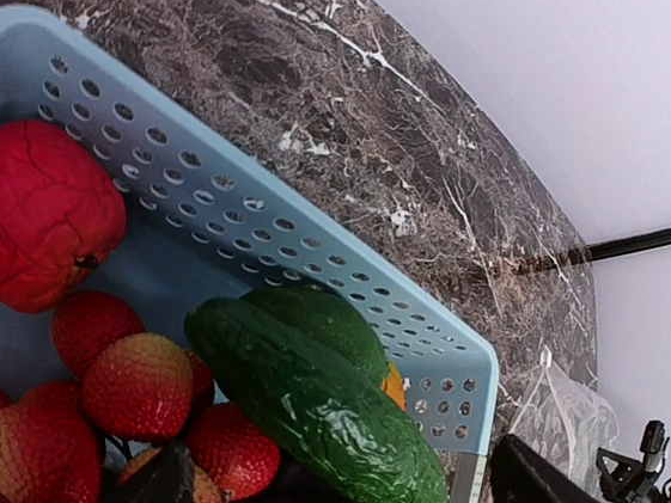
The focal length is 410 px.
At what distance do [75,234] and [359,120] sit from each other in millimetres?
254

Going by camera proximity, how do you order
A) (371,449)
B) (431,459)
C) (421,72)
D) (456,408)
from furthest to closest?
(421,72), (456,408), (431,459), (371,449)

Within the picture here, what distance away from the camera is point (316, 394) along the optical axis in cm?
12.3

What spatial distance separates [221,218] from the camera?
0.545 ft

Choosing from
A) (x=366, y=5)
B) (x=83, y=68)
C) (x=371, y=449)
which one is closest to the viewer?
(x=83, y=68)

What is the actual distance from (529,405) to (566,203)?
45.6cm

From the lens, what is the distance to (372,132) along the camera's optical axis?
0.33m

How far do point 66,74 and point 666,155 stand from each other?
803 mm

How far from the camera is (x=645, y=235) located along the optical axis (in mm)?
783

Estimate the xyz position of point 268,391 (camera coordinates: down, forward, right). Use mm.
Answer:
(43, 120, -20)

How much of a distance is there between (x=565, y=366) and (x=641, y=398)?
35.3cm

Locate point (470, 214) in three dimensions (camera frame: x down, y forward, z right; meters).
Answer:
(-0.039, 0.420, 0.144)

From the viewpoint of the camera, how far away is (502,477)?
84 millimetres

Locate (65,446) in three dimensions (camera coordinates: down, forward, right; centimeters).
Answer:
(5.6, 9.0, -7.7)

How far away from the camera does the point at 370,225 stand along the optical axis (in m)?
0.30

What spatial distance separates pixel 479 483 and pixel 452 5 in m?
0.46

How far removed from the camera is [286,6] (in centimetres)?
29.0

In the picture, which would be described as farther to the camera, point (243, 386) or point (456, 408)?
point (456, 408)

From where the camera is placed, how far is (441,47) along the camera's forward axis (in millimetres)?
456

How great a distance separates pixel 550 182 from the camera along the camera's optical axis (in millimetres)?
670

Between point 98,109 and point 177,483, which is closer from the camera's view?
point 177,483

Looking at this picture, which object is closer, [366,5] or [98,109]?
[98,109]

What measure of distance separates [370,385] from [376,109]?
0.859ft
